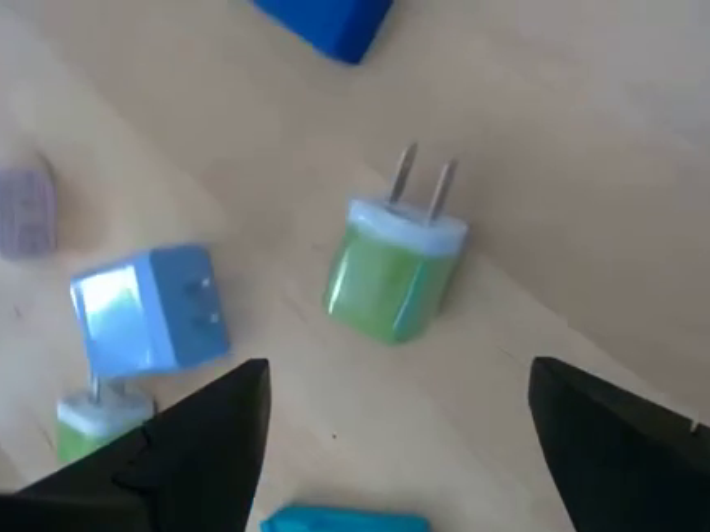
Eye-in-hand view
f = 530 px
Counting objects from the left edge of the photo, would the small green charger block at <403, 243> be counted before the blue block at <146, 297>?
no
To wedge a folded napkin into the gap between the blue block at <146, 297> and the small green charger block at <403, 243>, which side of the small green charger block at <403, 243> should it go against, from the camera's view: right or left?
left
